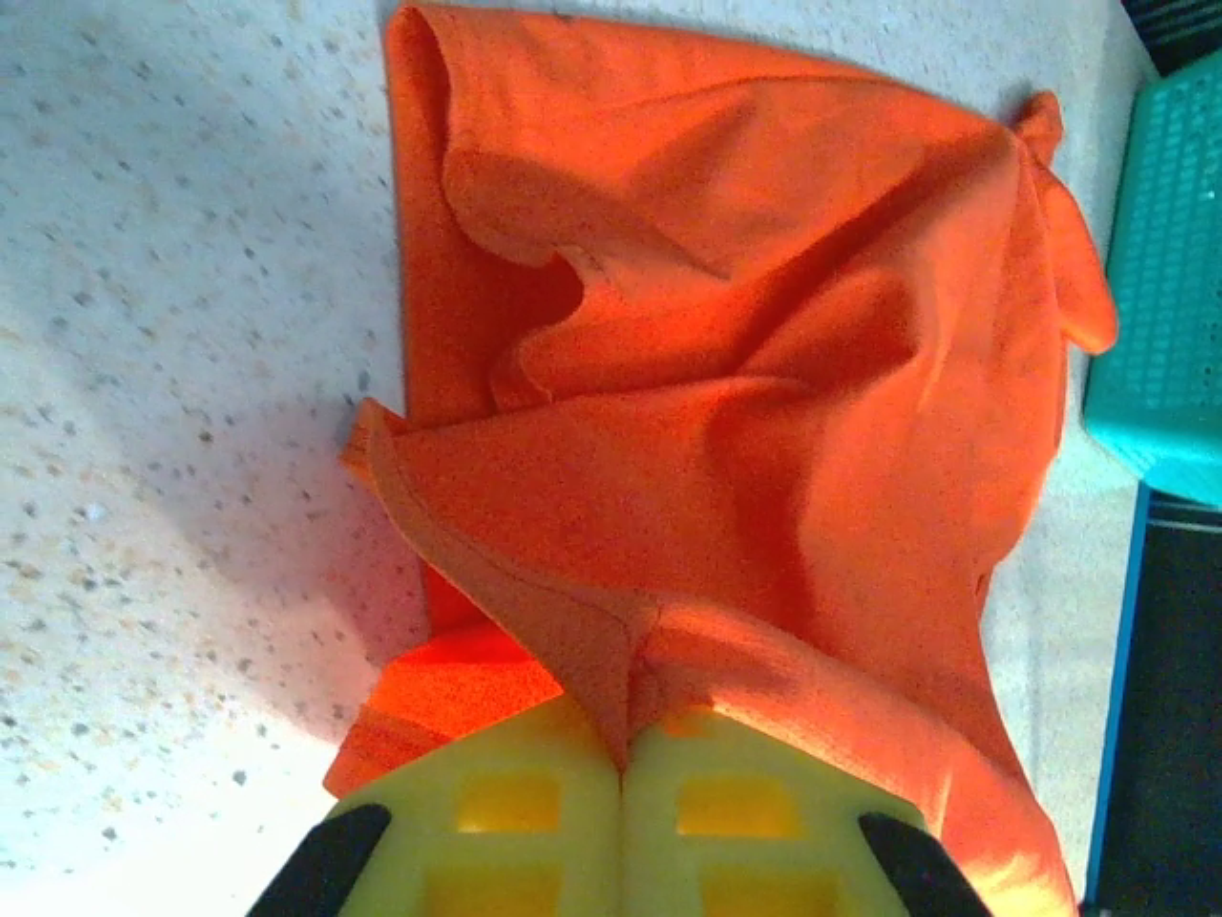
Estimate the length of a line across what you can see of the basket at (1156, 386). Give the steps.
Real span: about 31.5 cm
Edge pixels: (1153, 85), (1153, 486)
Span in pixels = 486 - 85 = 401 px
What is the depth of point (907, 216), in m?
0.327
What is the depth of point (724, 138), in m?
0.267
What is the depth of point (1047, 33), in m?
0.465
